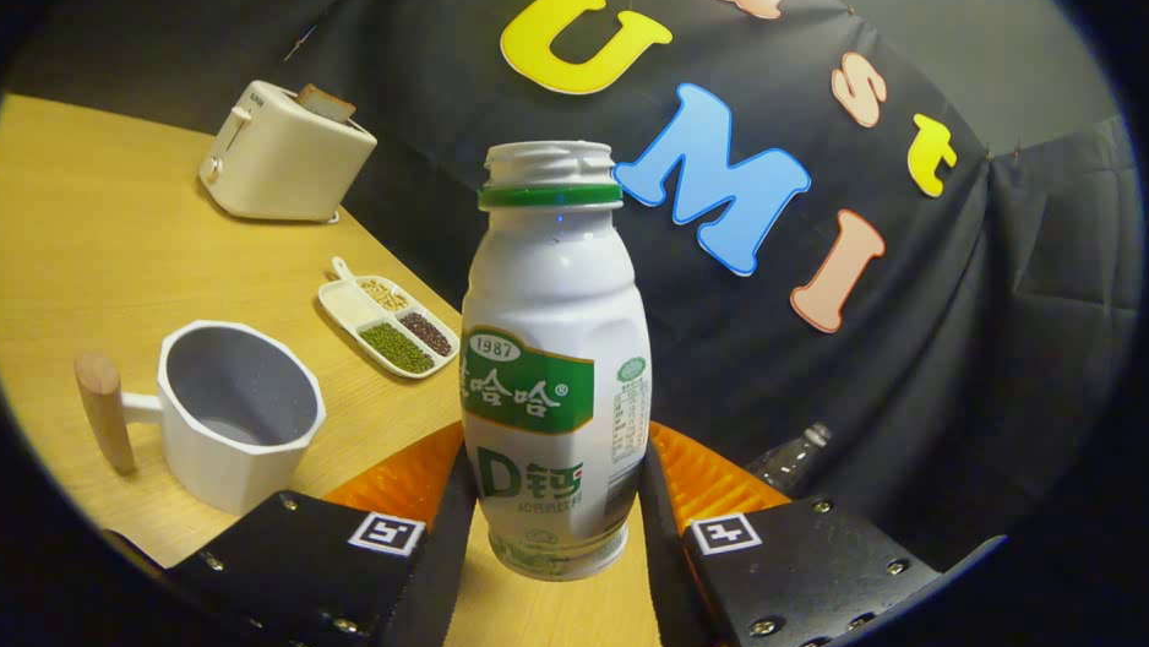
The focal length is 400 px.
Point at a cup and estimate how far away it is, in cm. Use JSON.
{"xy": [267, 386], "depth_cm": 14.6}
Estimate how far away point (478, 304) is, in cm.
9.9
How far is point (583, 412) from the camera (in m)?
0.095
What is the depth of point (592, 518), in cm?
10.3
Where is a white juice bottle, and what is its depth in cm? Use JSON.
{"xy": [556, 349], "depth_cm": 9.2}
